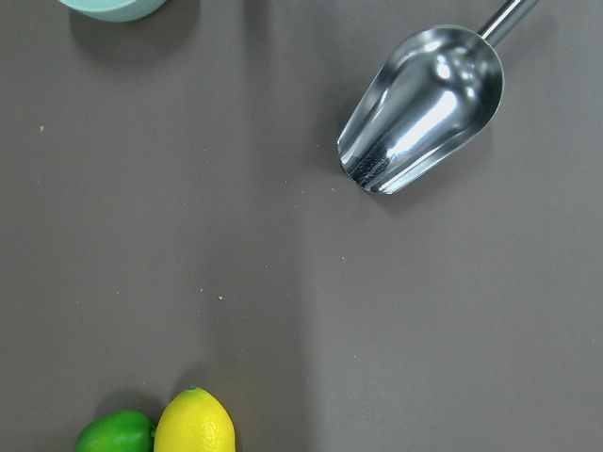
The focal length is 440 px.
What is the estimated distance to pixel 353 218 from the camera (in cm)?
39.2

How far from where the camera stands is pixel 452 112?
1.187 feet

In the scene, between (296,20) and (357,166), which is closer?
(357,166)

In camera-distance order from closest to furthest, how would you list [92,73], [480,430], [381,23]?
1. [480,430]
2. [381,23]
3. [92,73]

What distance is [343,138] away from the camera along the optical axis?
0.379 m

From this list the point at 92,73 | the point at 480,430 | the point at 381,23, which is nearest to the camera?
the point at 480,430

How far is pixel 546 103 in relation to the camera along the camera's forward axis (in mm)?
378

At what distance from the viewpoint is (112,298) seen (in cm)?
41.4

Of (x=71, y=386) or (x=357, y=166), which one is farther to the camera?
(x=71, y=386)

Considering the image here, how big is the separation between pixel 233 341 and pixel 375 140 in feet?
0.722

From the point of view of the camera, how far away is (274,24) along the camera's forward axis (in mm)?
412

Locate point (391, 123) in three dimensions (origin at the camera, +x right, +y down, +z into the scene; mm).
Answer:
(75, -85, 369)

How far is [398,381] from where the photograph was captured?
37.9 centimetres

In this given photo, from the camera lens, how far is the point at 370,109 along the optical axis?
37.0 centimetres

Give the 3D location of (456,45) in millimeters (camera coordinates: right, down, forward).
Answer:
(126, -147, 356)

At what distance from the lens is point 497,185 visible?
0.379 meters

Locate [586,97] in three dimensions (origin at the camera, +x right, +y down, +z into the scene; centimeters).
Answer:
(24.5, -11.0, 37.4)

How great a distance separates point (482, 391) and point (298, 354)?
16.1 centimetres

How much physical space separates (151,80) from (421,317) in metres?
0.337

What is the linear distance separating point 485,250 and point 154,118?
32.9 centimetres

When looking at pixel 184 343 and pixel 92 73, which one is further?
pixel 92 73

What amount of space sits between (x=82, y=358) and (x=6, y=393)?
0.087m

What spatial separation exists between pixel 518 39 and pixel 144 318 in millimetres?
424
